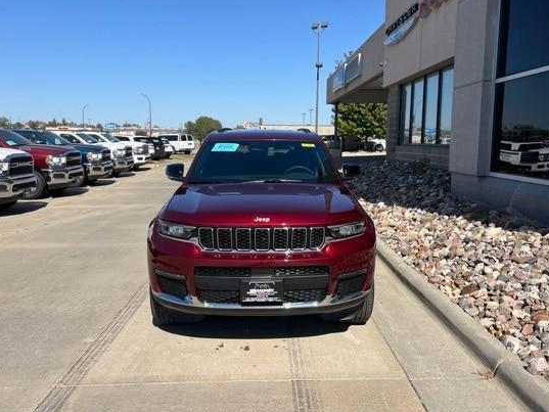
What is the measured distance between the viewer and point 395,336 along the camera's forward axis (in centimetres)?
432

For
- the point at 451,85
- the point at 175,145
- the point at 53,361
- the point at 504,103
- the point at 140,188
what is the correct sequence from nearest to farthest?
the point at 53,361 < the point at 504,103 < the point at 451,85 < the point at 140,188 < the point at 175,145

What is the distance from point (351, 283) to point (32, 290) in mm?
3666

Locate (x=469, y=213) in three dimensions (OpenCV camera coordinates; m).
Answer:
(3.04, 0.11, 7.84)

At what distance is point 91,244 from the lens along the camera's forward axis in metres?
7.96

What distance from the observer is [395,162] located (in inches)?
685

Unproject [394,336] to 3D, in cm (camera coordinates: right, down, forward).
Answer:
(102, 111, 432)

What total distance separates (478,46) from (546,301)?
5528mm

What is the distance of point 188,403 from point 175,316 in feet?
3.38

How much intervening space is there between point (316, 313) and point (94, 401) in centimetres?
163

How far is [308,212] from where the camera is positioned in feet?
12.7

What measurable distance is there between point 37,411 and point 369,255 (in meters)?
2.55

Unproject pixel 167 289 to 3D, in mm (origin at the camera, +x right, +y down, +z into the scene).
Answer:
(-832, 649, 3937)

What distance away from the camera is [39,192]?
13.5m

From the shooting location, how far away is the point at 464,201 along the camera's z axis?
8.76 meters

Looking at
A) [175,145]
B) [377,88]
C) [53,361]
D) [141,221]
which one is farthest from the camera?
[175,145]

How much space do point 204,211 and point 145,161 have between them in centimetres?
2475

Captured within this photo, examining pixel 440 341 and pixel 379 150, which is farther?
pixel 379 150

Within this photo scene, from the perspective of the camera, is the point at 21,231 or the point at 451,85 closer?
the point at 21,231

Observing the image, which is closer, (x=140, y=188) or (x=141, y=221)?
(x=141, y=221)

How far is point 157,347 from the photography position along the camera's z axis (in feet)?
13.5

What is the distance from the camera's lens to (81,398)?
3348mm

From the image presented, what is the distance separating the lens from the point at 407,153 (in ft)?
54.7
